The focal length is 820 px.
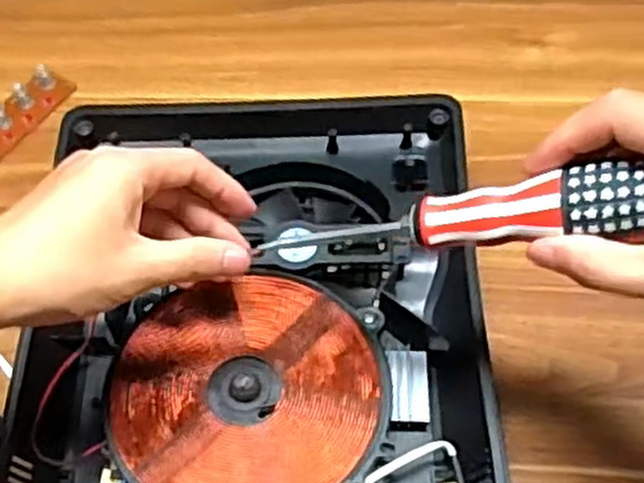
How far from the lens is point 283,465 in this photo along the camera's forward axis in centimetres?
42.6

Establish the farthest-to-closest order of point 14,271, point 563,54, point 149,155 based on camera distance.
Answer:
point 563,54 → point 149,155 → point 14,271

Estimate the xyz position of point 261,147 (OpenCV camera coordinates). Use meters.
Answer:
(-0.044, -0.064, 0.584)

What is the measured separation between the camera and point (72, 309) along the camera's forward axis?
13.88 inches

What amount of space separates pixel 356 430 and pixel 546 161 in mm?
176

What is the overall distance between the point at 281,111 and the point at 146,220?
192mm

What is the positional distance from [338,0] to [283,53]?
2.88 inches

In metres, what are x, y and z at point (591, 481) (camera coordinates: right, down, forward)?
(0.154, 0.139, 0.472)

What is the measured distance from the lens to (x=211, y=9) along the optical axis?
0.739m

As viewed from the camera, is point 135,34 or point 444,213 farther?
point 135,34

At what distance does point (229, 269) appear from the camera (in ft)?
1.267

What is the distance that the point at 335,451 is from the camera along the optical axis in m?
0.429

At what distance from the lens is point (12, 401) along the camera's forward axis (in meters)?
0.444

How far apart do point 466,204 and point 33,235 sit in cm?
18.8

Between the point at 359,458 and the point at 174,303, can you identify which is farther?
the point at 174,303

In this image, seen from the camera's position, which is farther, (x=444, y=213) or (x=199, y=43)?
(x=199, y=43)

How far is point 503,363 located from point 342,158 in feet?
0.581

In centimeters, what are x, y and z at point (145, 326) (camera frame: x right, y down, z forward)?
(-10.6, 5.1, 47.6)

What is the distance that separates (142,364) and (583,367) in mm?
270

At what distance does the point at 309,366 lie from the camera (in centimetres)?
46.0

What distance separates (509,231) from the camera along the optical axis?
355 millimetres

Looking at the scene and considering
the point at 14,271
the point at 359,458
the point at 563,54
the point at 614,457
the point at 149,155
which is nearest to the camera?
the point at 14,271

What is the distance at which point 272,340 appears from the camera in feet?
1.541
